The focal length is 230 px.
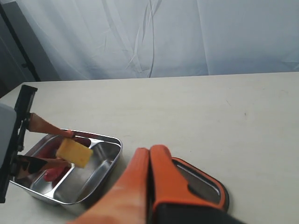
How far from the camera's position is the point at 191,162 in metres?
0.45

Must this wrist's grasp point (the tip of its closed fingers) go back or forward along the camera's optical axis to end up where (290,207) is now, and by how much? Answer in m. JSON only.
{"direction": "forward", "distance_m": 0.214}

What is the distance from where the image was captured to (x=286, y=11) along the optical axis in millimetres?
588

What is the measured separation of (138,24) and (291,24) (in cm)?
42.7

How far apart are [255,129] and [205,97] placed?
0.558 feet

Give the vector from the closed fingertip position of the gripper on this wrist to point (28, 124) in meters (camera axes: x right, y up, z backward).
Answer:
(-0.182, -0.001, -0.231)

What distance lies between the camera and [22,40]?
956 mm

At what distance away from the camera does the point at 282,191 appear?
1.172 feet

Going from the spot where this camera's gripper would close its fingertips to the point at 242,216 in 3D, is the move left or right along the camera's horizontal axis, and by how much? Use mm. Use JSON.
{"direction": "right", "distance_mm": 136}

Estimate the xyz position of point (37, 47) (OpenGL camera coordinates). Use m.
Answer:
(-0.457, 0.224, -0.950)

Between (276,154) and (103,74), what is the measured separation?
0.68m

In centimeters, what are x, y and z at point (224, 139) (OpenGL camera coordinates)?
(15.6, -7.7, -47.5)

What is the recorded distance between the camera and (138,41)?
2.563 ft

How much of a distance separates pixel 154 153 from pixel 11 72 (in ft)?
3.95

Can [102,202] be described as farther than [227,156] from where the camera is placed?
No

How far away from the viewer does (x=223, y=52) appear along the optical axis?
2.331 ft

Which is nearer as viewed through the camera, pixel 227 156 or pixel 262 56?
pixel 227 156

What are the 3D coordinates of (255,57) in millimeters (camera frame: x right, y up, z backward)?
(317, 133, -689)

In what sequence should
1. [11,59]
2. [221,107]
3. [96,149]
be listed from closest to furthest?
[96,149] → [221,107] → [11,59]

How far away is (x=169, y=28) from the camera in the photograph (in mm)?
719

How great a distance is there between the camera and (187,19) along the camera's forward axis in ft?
2.25

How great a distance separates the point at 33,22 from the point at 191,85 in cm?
64.5

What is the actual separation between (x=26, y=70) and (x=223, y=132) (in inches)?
36.87

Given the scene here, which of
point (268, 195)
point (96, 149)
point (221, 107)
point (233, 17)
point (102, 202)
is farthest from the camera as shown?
point (233, 17)

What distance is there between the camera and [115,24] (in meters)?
0.77

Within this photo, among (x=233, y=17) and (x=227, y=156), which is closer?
(x=227, y=156)

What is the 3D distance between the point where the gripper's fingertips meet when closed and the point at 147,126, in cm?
45.9
